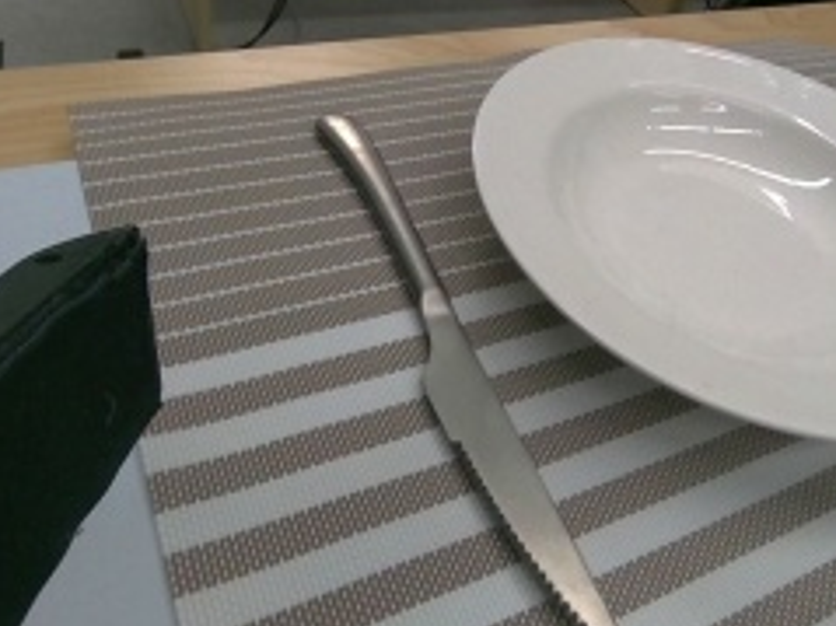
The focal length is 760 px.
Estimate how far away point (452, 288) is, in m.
0.271
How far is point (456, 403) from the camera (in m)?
0.233
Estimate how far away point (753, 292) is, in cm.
29.0
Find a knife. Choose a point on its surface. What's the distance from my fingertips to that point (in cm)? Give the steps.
Where the fingertips would meet: at (515, 255), depth ≈ 11.2 cm
Knife: at (452, 375), depth ≈ 23.9 cm
Ahead = object depth - fingertip depth = 23.9 - 11.2 = 12.7 cm
Right of the fingertips ≈ -0.8 cm
Down from the fingertips ≈ 4.0 cm
Distance = sqrt(ahead^2 + right^2 + down^2) = sqrt(12.7^2 + (-0.8)^2 + 4.0^2) = 13.3 cm
